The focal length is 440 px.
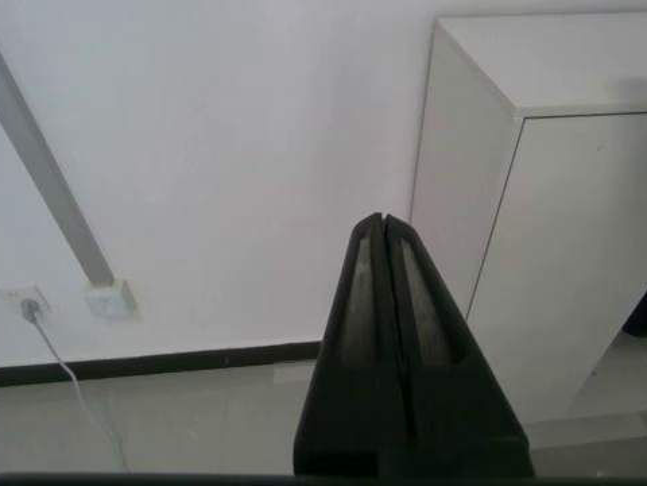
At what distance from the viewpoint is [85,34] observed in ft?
1.927

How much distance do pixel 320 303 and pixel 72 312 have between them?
1.676 ft

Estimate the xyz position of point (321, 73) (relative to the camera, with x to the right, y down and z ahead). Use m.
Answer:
(-0.002, -0.244, 0.640)

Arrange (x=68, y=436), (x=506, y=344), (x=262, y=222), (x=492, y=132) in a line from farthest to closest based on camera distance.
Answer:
(x=68, y=436)
(x=262, y=222)
(x=506, y=344)
(x=492, y=132)

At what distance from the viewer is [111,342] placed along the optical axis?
1.000 metres

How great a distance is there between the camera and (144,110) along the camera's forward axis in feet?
2.157

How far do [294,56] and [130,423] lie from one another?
0.867 m

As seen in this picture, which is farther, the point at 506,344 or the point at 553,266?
the point at 506,344

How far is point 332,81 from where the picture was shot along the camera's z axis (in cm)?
64.8

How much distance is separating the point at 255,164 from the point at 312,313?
401mm

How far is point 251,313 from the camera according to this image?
0.977 m

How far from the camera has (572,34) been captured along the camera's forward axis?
1.691ft

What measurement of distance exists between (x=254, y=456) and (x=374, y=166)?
0.670 metres

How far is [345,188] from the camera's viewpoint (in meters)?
0.773

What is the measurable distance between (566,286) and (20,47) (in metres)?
0.766

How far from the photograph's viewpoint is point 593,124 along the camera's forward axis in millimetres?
384

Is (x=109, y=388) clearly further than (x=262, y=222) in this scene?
Yes

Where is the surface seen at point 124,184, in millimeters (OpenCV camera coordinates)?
(-323, -95, 737)

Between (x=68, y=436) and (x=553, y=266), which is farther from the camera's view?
(x=68, y=436)

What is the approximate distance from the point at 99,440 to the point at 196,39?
0.869m

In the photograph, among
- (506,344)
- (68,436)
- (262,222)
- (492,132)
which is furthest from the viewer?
(68,436)

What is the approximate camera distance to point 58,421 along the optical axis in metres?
1.016

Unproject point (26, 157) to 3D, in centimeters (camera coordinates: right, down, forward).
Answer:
(-43.9, -12.7, 67.5)
